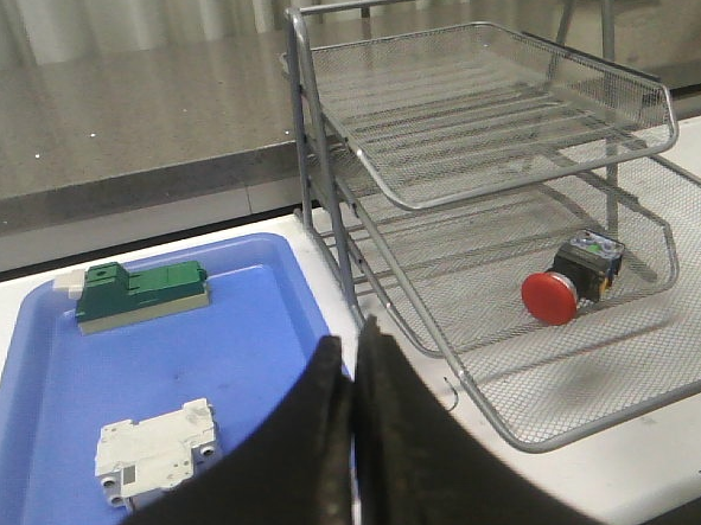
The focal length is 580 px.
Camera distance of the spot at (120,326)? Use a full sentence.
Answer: By my estimate, the spot at (120,326) is 56.2 cm from the camera.
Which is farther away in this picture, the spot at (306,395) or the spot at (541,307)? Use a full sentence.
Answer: Of the spot at (306,395) and the spot at (541,307), the one with the larger depth is the spot at (541,307).
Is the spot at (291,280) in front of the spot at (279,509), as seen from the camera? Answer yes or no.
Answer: No
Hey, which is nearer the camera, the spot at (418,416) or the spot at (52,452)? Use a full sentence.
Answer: Of the two, the spot at (418,416) and the spot at (52,452), the one nearest the camera is the spot at (418,416).
